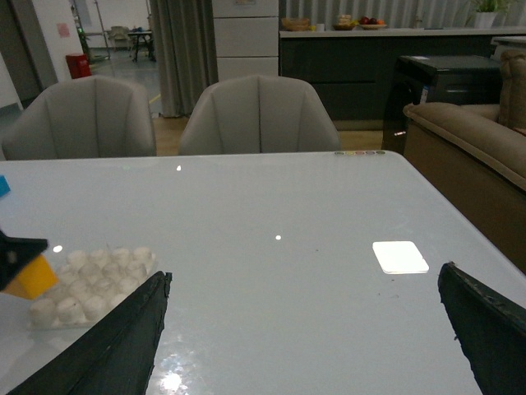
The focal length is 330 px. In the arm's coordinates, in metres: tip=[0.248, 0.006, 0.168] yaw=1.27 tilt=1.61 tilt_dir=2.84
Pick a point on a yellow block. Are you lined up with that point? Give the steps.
Yellow block: pixel (32, 279)
Spot straight below the gripper: below the picture
Offset right in the picture ≈ -0.256 m
Offset up in the picture ≈ 0.184 m
Picture right, in the arm's axes = (cos(yaw), sin(yaw)) = (cos(1.27), sin(1.27)) = (0.296, 0.955)
Picture up, in the arm's axes = (-sin(yaw), cos(yaw)) = (-0.955, 0.296)
Move = offset right × picture right + offset up × picture up = -0.256 × (0.296, 0.955) + 0.184 × (-0.955, 0.296) = (-0.251, -0.190) m
Target = tip + move = (0.248, 0.006) + (-0.251, -0.190) = (-0.003, -0.184) m
Distance to move = √((-0.251)² + (-0.190)²) = 0.315 m
Lined up (within 0.02 m)? 0.315 ≥ 0.02, so no
